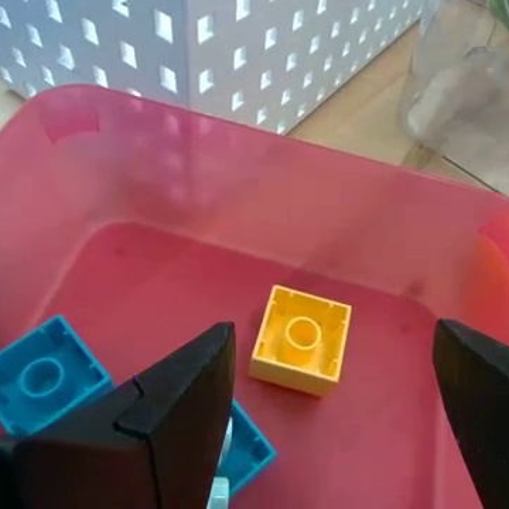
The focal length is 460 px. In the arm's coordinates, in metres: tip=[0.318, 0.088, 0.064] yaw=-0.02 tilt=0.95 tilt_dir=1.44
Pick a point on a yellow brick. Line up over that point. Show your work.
Yellow brick: pixel (303, 337)
Going straight down, the gripper lands at: (291, 423)
Gap right in the image ≈ 0.001 m
Gap up in the image ≈ 0.027 m
Image right, in the arm's axes = (cos(yaw), sin(yaw)) = (cos(-0.02), sin(-0.02)) = (1.000, -0.020)
Image up, in the arm's axes = (-sin(yaw), cos(yaw)) = (0.020, 1.000)
Move = gap right × image right + gap up × image up = 0.001 × (1.000, -0.020) + 0.027 × (0.020, 1.000) = (0.002, 0.027) m
New position = tip + move = (0.318, 0.088) + (0.002, 0.027) = (0.320, 0.115) m
Distance to move = √(0.002² + 0.027²) = 0.027 m
Lined up before the move (within 0.02 m)? 0.027 ≥ 0.02, so no
